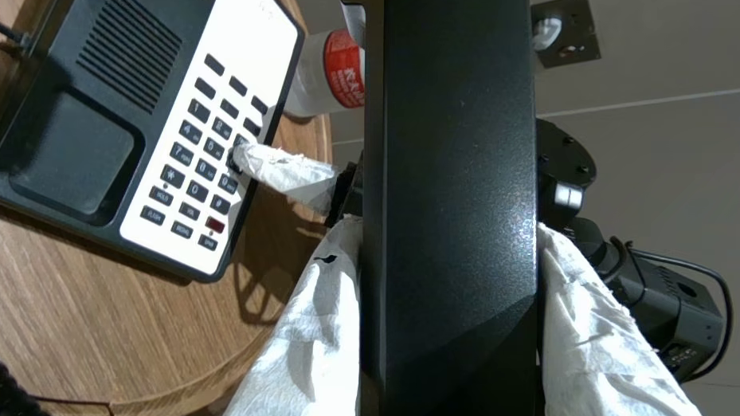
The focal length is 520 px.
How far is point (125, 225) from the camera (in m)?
0.29
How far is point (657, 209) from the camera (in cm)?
91.1
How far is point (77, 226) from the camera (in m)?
0.27
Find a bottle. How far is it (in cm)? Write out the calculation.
Location: (326, 87)
Opposite edges: (323, 33), (325, 113)
Size in the image = √((325 − 323)² + (113 − 33)²) = 80 px
True size ≈ 6.2 cm
Depth = focal length × true size / size in the image = 520 × 6.2 / 80 = 40.3 cm
